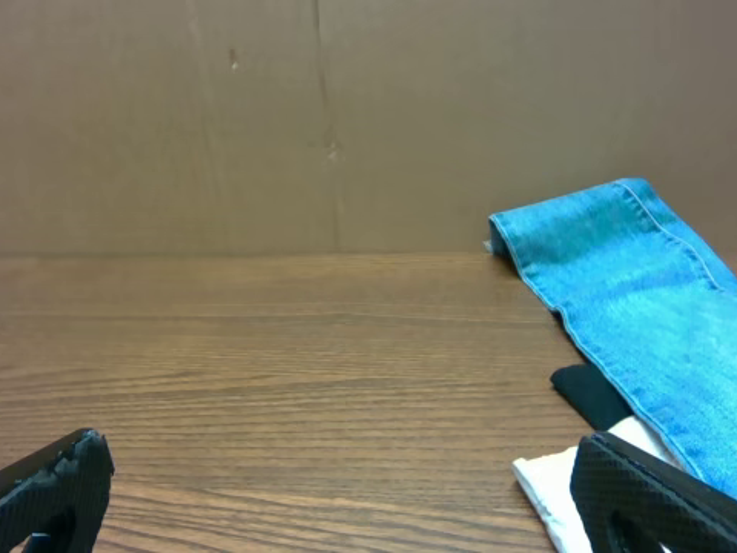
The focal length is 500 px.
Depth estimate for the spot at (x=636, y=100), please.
That's 53.0 centimetres.

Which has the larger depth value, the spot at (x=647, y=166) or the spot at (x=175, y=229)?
The spot at (x=175, y=229) sits farther back.

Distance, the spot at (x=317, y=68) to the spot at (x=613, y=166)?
Roughly 34.5 centimetres in a straight line.

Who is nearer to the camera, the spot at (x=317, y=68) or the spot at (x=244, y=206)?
the spot at (x=317, y=68)

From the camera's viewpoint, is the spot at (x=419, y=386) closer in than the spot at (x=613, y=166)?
yes

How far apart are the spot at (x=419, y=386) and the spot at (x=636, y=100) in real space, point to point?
I'd say 38.3 centimetres.

